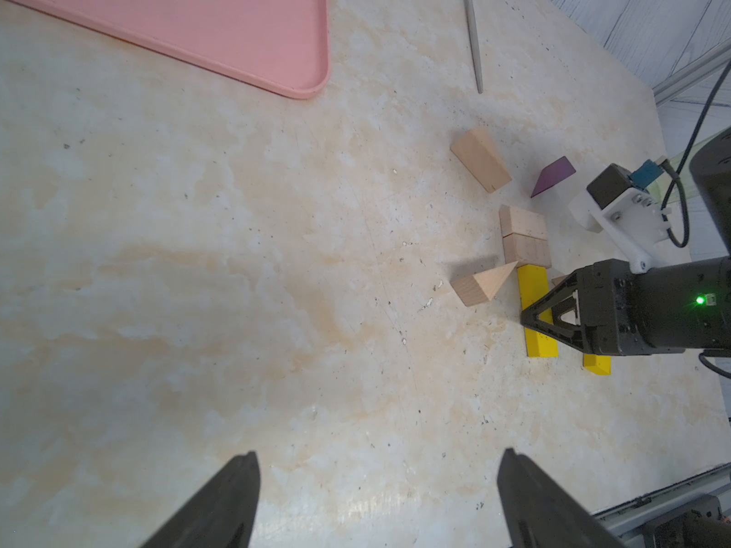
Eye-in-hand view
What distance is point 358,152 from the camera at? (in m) 0.26 m
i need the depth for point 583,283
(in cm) 25 cm
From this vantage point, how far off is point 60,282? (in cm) 16 cm
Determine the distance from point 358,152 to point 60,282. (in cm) 21 cm
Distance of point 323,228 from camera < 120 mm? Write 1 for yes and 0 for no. 0
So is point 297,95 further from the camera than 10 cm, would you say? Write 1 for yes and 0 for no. 1
